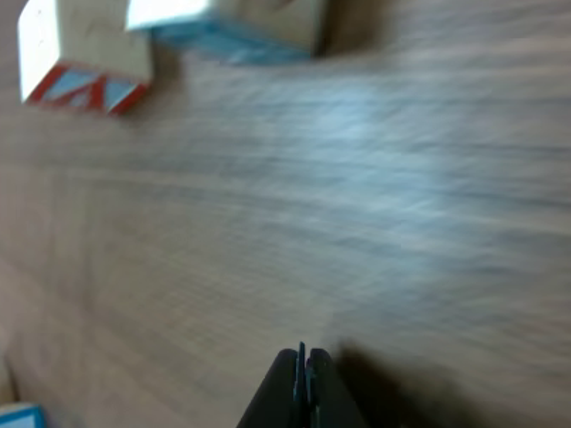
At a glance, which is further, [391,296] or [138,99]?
[138,99]

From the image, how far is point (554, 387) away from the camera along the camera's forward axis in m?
0.067

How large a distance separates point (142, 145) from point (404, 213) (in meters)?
0.098

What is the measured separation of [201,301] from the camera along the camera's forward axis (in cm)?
12.8

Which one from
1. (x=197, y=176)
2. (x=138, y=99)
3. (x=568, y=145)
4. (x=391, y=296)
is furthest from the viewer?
(x=138, y=99)

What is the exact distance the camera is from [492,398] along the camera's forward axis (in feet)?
0.242

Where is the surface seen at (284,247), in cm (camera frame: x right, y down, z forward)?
(0.0, 0.8, 10.7)

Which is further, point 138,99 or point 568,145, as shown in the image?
point 138,99

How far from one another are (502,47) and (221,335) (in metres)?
0.093

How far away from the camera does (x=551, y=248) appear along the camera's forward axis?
0.222ft

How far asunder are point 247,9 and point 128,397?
0.425ft

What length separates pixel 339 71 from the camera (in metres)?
0.095

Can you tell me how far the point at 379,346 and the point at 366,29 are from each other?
6.3cm

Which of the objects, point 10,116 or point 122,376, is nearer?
point 122,376

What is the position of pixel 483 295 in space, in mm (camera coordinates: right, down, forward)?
(33, 13, 75)

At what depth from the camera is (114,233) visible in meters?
0.163

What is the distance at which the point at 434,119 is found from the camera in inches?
3.17

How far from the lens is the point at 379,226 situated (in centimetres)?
8.9

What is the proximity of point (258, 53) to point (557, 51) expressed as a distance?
2.34 inches

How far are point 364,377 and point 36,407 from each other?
0.179m

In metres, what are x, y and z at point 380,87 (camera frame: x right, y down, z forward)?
(0.019, -0.025, 0.088)

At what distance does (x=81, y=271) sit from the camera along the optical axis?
0.595 feet

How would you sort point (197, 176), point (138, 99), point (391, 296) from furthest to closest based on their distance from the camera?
1. point (138, 99)
2. point (197, 176)
3. point (391, 296)
